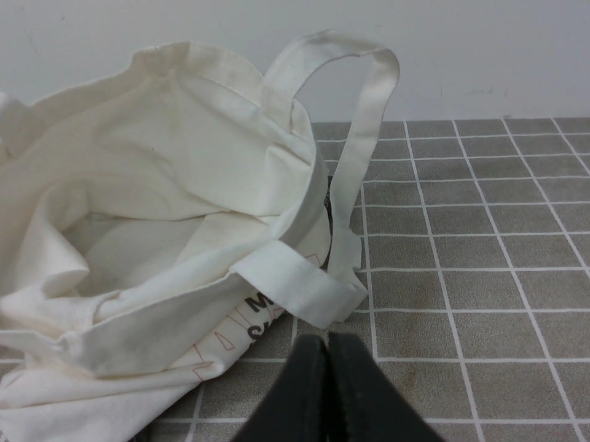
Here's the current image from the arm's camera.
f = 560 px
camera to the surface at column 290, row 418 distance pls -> 2.9 inches
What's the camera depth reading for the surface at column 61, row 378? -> 10.8 inches
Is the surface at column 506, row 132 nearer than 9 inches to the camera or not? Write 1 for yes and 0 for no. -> 0
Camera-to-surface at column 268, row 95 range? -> 13.9 inches
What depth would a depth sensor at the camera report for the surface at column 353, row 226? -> 17.2 inches
